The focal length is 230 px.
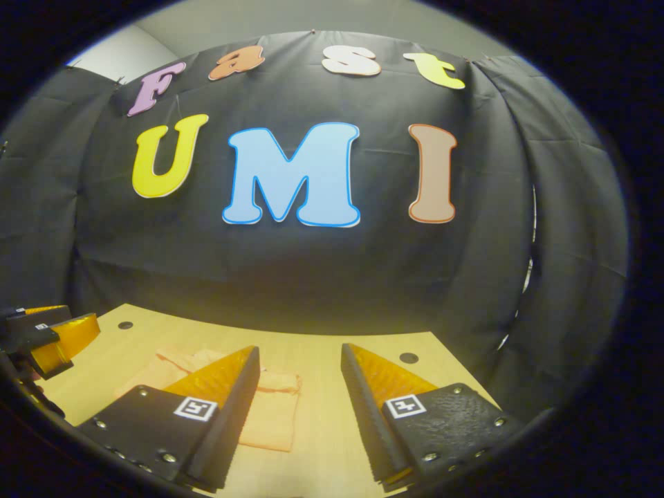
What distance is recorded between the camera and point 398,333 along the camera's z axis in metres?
0.641

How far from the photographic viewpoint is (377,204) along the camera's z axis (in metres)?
0.524

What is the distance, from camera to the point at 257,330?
59.8 cm

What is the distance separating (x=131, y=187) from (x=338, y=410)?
0.904m

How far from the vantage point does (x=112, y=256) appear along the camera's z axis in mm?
493

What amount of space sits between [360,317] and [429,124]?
668 mm

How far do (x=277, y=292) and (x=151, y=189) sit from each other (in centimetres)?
53.3

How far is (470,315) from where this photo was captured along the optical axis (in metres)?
0.564

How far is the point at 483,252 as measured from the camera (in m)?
0.542

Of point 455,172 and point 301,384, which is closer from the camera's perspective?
point 301,384

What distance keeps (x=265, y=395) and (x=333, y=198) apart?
518mm

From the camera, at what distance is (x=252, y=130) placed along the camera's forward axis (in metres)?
0.484

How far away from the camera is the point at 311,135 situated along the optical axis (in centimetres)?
48.7

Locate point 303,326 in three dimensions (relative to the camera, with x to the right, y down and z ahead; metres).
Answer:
(-0.079, 0.260, 0.609)

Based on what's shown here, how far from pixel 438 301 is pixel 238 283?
0.604 meters

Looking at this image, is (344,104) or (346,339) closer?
(344,104)

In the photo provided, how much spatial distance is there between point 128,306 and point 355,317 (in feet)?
2.726

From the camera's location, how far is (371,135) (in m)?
0.489

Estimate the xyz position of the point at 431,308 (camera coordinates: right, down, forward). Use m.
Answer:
(0.322, 0.205, 0.623)

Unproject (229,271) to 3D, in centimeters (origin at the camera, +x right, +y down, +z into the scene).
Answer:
(-27.6, 6.9, 54.7)

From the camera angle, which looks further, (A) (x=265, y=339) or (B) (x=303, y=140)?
(A) (x=265, y=339)
